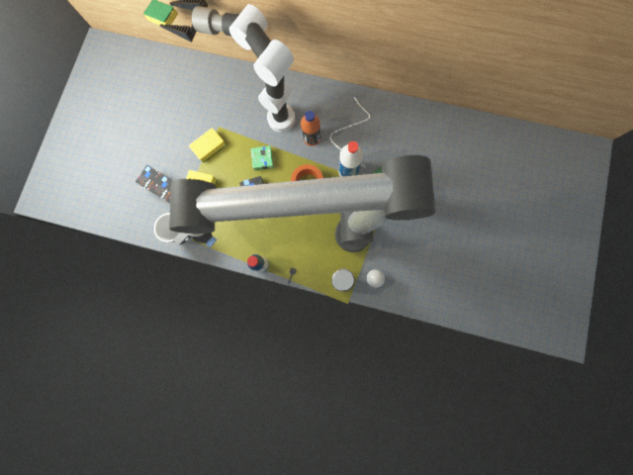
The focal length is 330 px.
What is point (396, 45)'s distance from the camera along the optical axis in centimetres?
96.5

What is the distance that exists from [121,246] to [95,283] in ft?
0.833

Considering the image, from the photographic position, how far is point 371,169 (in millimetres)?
1123

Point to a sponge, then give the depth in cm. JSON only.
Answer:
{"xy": [208, 145], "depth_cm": 112.0}

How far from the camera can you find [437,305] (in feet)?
3.419

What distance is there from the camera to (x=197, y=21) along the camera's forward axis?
0.916 metres

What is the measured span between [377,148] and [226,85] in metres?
0.598

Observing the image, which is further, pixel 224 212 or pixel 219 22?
pixel 219 22

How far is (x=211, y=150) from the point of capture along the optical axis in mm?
1118

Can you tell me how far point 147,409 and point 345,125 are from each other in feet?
5.925

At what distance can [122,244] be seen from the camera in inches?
76.56

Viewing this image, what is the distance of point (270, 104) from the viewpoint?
0.994 meters

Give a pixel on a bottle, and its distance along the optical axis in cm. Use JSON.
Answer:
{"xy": [311, 129], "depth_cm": 103.4}

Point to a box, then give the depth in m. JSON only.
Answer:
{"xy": [262, 158], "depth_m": 1.110}

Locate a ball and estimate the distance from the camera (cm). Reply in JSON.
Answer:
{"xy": [375, 278], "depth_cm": 100.7}

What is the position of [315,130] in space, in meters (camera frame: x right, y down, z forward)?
(-0.005, -0.343, 1.040)

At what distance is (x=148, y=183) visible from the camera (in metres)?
1.072

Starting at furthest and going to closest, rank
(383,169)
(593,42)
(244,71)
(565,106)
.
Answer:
(244,71) → (565,106) → (593,42) → (383,169)

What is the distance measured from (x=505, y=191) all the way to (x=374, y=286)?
0.554 m

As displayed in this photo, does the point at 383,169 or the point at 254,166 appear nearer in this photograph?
the point at 383,169

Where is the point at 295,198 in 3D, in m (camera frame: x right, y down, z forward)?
(-0.040, -0.073, 0.611)
